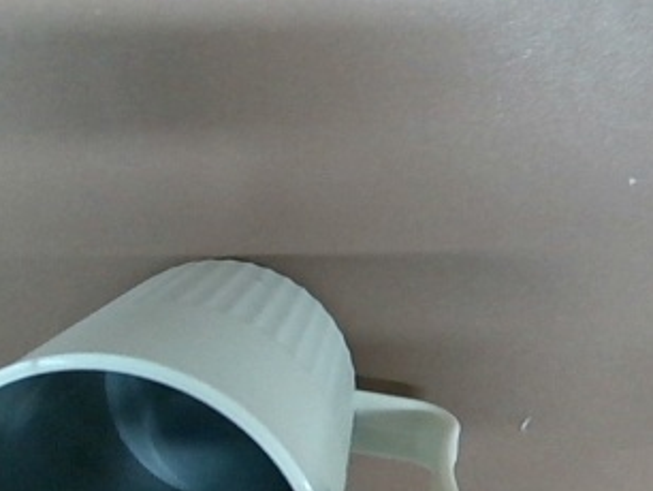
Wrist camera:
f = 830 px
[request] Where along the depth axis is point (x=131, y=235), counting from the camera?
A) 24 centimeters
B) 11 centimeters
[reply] A
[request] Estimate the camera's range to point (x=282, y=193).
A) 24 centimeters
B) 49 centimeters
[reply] A
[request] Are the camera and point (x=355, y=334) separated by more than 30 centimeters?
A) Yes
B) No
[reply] B
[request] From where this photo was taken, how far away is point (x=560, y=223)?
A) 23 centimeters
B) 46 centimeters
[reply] A
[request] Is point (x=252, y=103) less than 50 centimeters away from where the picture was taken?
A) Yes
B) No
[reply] A
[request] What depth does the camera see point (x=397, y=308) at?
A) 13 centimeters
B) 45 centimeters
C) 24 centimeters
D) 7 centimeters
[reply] C
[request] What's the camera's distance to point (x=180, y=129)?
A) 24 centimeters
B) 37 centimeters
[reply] A
